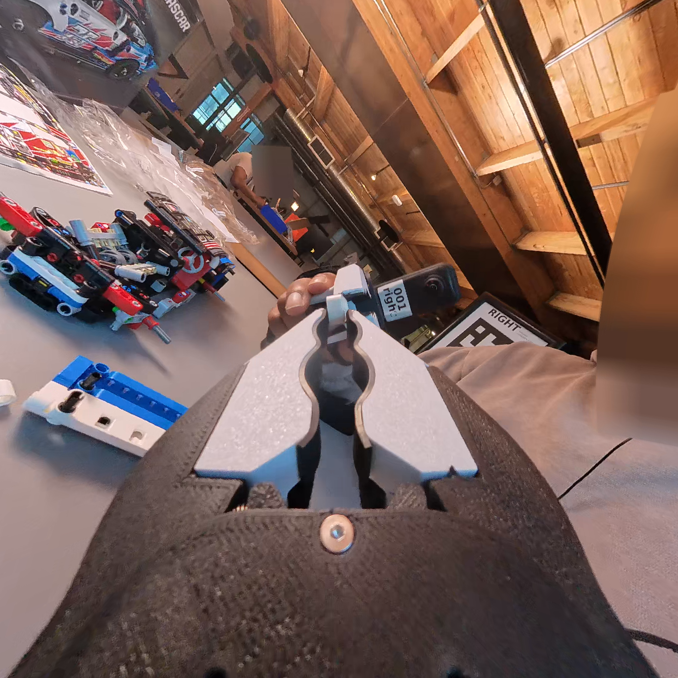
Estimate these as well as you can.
Query: Could you work out the distance between the surface at (x=611, y=136) and the surface at (x=630, y=64), in m?
Result: Estimated: 0.43 metres.
Query: i need the depth for the surface at (x=584, y=267)
(in m)
Result: 3.69 metres or so.
Query: Along the viewing direction, how far away is the surface at (x=430, y=453), in m?
Result: 0.07 metres.
Query: What's the z-distance of the surface at (x=665, y=495) from the camera, in m?
Result: That's 0.20 metres.
Query: Estimate the camera's range to the surface at (x=408, y=310). (in m)
Result: About 0.30 metres.
Query: Give the 3D distance separating the surface at (x=430, y=453) and the surface at (x=584, y=267). (in m)
Result: Estimated: 4.91 metres.
